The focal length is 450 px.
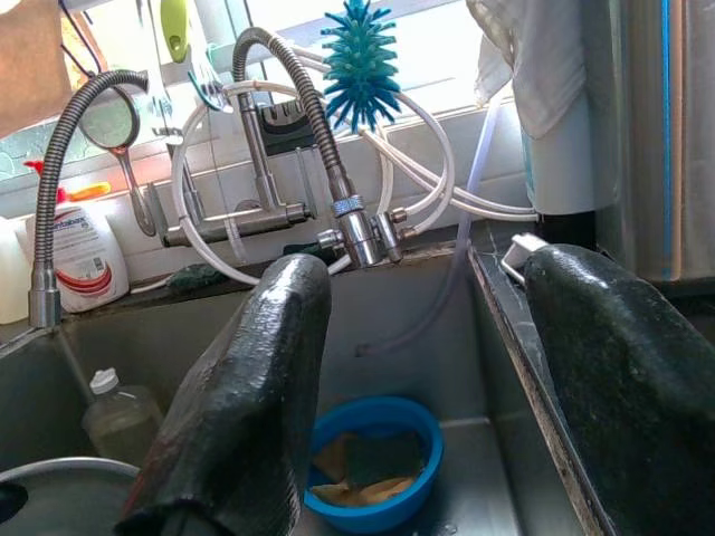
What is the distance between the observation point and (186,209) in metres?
0.507

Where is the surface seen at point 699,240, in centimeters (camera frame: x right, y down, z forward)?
(19.9, -1.2, 25.5)

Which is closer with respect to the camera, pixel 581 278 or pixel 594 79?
pixel 581 278

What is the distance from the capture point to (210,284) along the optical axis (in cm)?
53.6

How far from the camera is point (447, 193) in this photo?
0.339m

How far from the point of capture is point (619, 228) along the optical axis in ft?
0.938

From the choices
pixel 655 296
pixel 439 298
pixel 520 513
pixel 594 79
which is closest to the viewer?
pixel 655 296

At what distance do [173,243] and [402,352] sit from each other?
0.299 metres

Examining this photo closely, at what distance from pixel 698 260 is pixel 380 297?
0.989 ft

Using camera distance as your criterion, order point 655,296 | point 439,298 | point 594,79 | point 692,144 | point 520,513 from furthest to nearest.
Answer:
1. point 439,298
2. point 520,513
3. point 594,79
4. point 692,144
5. point 655,296

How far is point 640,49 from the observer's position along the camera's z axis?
24.3 cm

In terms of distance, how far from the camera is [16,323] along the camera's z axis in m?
0.596

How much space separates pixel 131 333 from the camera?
21.55 inches

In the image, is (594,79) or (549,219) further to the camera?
(549,219)

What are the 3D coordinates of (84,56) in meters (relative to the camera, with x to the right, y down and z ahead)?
(-0.337, -0.254, 0.549)

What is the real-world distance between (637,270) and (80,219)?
587 mm

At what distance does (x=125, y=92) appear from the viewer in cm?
53.7

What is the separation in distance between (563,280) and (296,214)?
1.428ft

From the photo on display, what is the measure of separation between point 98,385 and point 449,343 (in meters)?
0.406

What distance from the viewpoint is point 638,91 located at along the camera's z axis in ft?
0.820

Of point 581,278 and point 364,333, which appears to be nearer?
point 581,278

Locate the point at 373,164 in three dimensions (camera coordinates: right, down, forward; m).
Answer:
(0.020, -0.113, 0.520)

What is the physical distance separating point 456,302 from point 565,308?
1.364 feet
